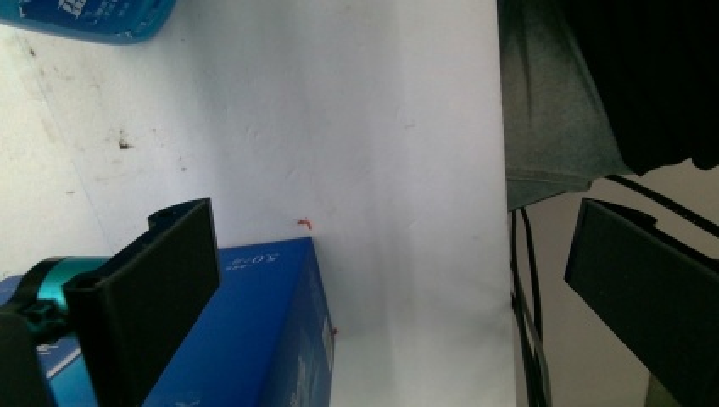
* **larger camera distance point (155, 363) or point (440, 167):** Point (440, 167).
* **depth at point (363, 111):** 24.4cm.
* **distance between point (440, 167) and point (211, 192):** 16.3cm.
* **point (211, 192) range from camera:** 26.3cm.
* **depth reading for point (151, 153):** 25.4cm.
